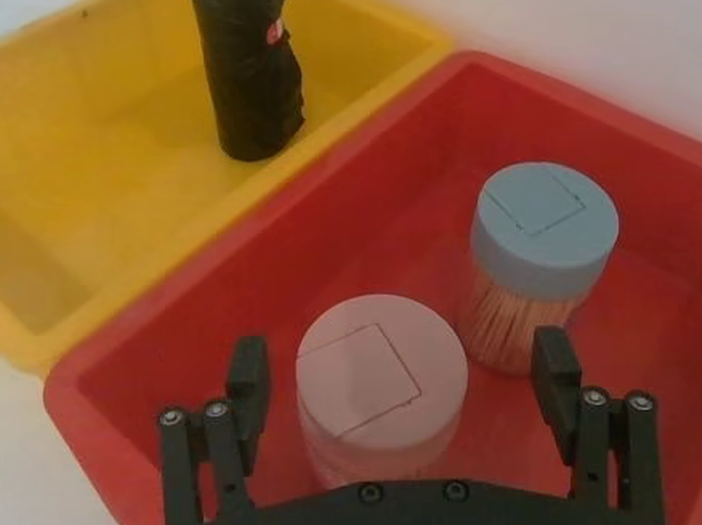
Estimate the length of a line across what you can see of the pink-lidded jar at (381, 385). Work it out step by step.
Real span ≈ 4.8 cm
Opposite edges: (297, 392), (468, 378)
Span in the image = √((468 − 297)² + (392 − 378)²) = 172 px
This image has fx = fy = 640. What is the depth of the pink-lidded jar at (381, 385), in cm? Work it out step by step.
Depth = focal length × real span / span in the image = 640 × 4.8 / 172 = 17.9 cm
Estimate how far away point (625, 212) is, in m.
0.298
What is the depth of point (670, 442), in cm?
24.3
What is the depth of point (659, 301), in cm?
29.5
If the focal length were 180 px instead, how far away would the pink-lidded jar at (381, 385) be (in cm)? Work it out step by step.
Depth = focal length × real span / span in the image = 180 × 4.8 / 172 = 5.0 cm
